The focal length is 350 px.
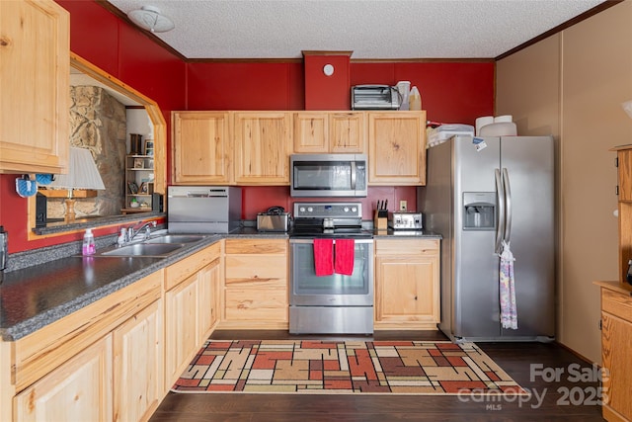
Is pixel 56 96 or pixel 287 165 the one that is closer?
pixel 56 96

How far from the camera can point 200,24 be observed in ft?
9.88

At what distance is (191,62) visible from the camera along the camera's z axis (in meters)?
3.86

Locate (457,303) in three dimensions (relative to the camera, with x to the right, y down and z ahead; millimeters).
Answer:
(1194, 782, 2975)

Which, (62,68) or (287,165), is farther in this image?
(287,165)

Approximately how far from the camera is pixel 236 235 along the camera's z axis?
324 centimetres

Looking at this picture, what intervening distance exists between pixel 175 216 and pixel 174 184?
0.35m

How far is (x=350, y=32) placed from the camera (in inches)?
124

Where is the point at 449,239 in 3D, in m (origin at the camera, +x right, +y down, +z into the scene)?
(1.15, 0.25, 3.04)

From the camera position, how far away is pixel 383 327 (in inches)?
129

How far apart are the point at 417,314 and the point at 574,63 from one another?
244cm

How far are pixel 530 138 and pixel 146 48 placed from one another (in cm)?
337

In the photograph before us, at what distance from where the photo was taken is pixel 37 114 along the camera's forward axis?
4.70ft

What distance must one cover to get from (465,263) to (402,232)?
658 mm

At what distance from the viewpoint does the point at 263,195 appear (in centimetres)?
389

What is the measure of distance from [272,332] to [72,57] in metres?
2.56

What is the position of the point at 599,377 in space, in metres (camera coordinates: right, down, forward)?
(2.00, 1.17, 2.49)

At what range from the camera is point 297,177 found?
3445 mm

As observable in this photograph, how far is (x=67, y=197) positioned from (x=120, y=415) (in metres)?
1.57

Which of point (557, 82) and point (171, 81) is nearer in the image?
point (557, 82)

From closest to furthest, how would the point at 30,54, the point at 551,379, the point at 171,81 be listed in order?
1. the point at 30,54
2. the point at 551,379
3. the point at 171,81

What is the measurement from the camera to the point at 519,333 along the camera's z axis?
2982 millimetres

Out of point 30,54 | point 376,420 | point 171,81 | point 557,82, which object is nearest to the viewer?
point 30,54
